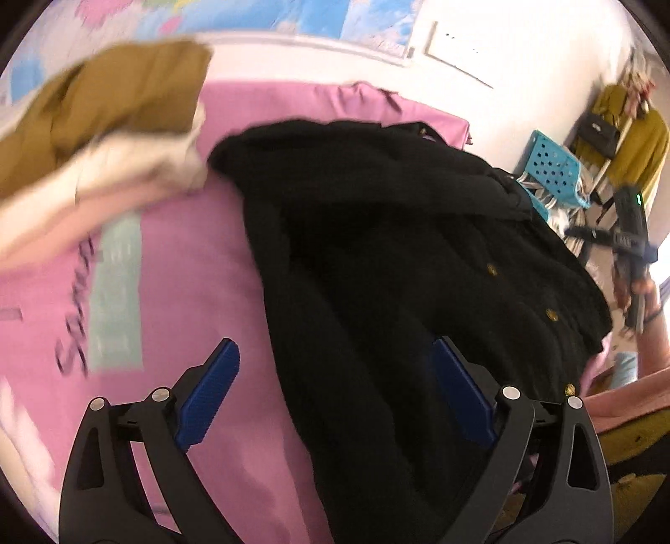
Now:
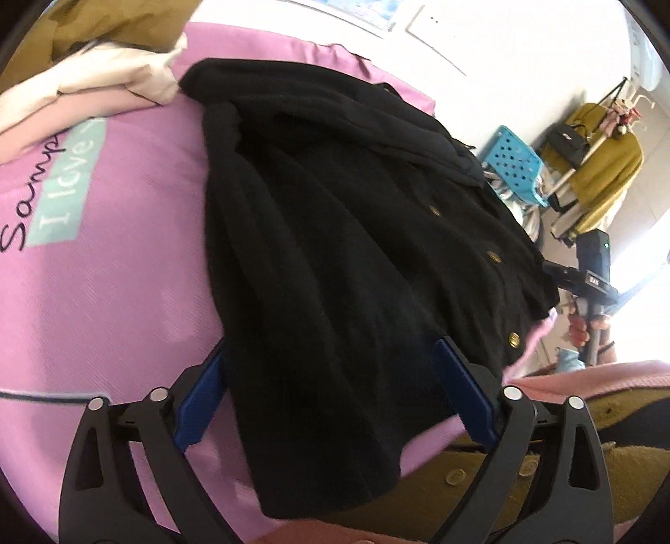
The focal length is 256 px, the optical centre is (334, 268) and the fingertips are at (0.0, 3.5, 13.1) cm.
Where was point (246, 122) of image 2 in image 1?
[294, 217]
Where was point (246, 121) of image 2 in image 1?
[292, 215]
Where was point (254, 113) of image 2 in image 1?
[298, 208]
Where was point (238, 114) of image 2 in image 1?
[282, 215]
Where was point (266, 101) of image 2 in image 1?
[308, 191]
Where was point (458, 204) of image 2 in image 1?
[514, 256]
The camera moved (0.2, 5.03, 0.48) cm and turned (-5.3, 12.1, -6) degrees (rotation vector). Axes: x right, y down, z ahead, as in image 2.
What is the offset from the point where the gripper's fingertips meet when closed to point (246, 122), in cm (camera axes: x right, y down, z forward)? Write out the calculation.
In image 1: (294, 217)
Lens distortion: too large to triangulate
Depth ≈ 16.5 cm
Right of the camera ≈ -6.7 cm
Down from the camera ≈ -11.2 cm
From the fingertips = (right, down, depth) - fingertips = (-6.7, -11.2, 16.5) - (0.0, 3.5, 13.1) = (-6.7, -14.7, 3.4) cm
If I closed now, would that point be between the fingertips? no
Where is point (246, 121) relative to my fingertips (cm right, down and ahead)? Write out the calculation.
In image 1: (292, 215)
Lens distortion: too large to triangulate
Depth ≈ 16.4 cm
Right of the camera ≈ -6.7 cm
Down from the camera ≈ -11.3 cm
From the fingertips = (right, down, depth) - fingertips = (-6.7, -11.3, 16.4) - (0.0, 3.5, 13.1) = (-6.7, -14.8, 3.3) cm
If I closed now, would that point be between the fingertips? no
